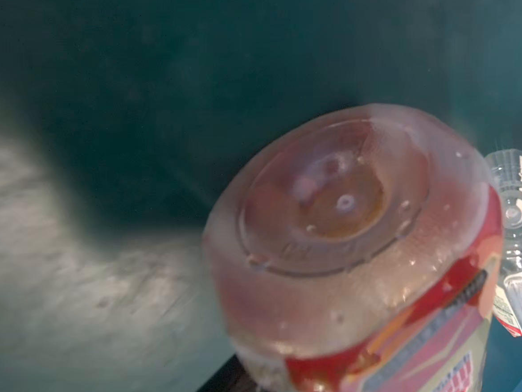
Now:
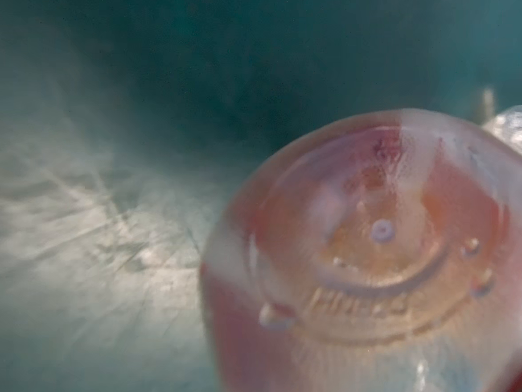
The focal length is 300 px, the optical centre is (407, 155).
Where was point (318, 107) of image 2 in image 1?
[392, 68]
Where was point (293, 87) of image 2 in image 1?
[374, 35]
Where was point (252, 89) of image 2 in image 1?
[334, 24]
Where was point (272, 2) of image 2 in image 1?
out of view
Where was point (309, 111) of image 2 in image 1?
[382, 69]
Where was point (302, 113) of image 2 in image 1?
[374, 69]
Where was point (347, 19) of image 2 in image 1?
out of view
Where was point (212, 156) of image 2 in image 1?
[271, 95]
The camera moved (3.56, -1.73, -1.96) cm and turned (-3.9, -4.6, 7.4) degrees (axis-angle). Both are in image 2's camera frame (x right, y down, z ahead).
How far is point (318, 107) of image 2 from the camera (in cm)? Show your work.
Match in image 1: (392, 68)
Lens distortion: small, but non-square pixels can throw off triangulation
Depth by eye ≈ 12.4 cm
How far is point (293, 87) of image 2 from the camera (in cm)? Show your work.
Match in image 1: (374, 35)
Lens distortion: small, but non-square pixels can throw off triangulation
Depth by eye ≈ 11.5 cm
